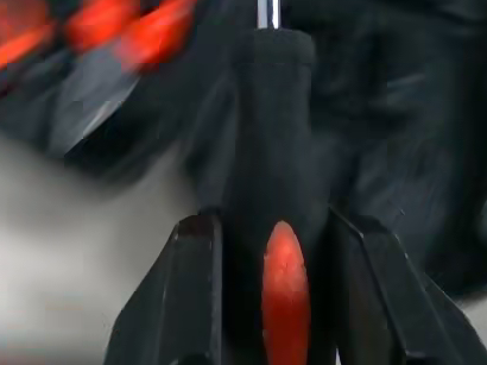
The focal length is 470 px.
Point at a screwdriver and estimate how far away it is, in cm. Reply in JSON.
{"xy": [273, 257], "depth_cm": 7.7}
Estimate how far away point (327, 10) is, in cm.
20.2
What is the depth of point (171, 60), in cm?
18.5
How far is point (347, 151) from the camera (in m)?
0.190
